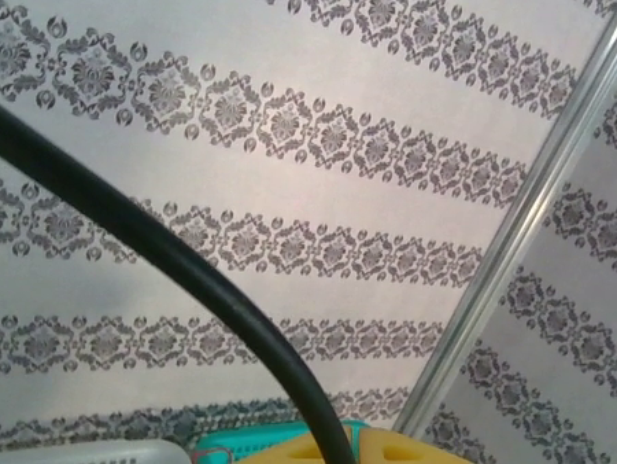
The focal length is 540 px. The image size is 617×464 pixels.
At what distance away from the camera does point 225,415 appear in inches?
27.81

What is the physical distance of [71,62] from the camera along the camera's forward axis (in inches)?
17.23

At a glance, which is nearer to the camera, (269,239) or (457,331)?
(269,239)

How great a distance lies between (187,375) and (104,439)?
119 mm

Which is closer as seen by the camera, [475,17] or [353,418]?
[475,17]

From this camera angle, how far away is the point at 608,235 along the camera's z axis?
2.171 feet

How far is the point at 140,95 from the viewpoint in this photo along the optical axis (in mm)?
471

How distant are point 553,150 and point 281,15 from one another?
42.7 centimetres

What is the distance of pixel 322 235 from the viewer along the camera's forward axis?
2.078ft

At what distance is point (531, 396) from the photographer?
730 millimetres

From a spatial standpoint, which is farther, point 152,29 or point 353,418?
point 353,418

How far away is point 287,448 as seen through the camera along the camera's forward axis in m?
0.082

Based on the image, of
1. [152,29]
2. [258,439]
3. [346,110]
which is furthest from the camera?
[258,439]

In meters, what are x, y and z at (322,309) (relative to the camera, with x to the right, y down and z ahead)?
(0.019, 0.100, 0.694)

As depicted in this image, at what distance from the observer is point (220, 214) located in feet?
1.841

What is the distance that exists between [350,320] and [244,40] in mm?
392

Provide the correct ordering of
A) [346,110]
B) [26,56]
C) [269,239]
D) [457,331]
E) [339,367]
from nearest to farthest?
[26,56] → [346,110] → [269,239] → [339,367] → [457,331]

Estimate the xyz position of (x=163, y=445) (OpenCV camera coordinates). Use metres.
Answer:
(-0.160, 0.237, 0.598)

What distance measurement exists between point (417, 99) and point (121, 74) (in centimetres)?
30.7

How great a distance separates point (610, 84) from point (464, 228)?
261 millimetres

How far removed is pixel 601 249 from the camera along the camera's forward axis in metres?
0.667

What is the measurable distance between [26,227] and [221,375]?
0.294 meters

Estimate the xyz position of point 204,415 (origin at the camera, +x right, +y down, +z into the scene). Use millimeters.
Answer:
(-132, 234, 689)
